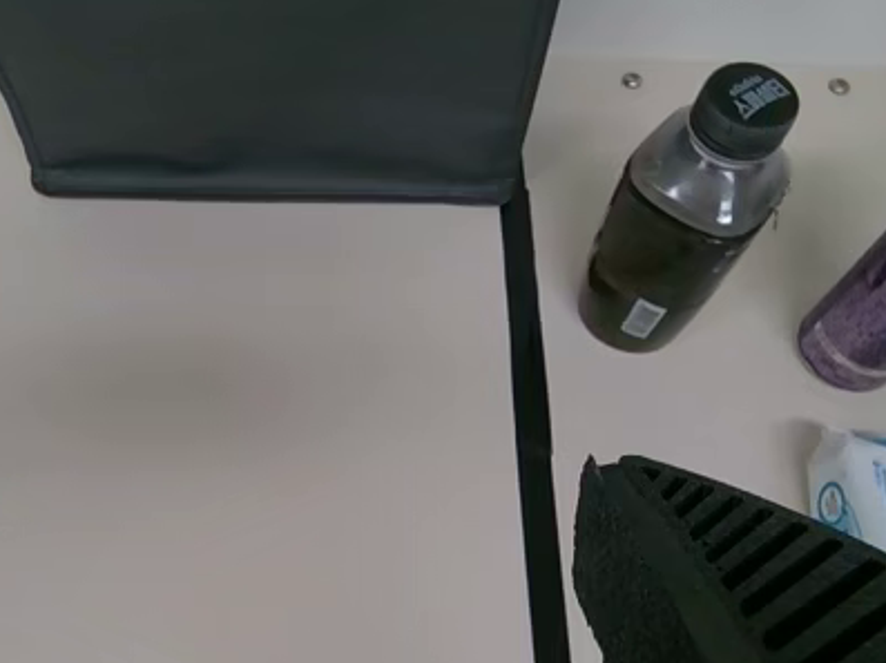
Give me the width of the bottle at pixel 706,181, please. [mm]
Something like 65 millimetres.
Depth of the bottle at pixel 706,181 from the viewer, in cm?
Approximately 38.3 centimetres.
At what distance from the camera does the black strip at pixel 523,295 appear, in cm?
51.6 centimetres from the camera.
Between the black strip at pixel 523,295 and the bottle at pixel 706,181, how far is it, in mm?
About 146 millimetres, straight-line.
